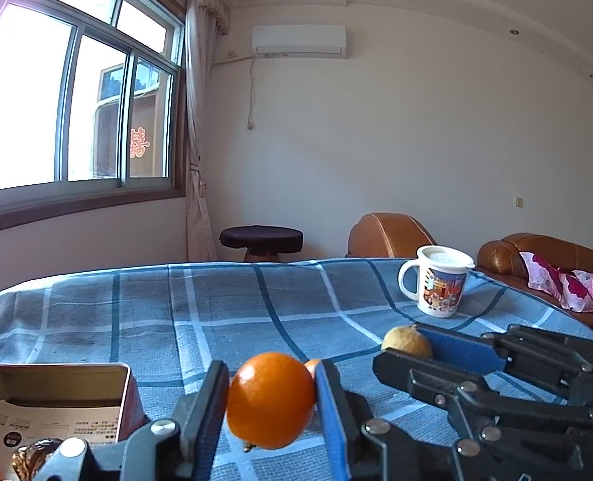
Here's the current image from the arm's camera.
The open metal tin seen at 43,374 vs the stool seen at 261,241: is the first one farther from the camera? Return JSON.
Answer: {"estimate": false}
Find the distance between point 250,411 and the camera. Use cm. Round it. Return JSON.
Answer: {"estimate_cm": 9}
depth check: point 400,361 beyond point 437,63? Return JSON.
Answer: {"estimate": false}
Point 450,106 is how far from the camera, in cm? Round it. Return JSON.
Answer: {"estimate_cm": 229}
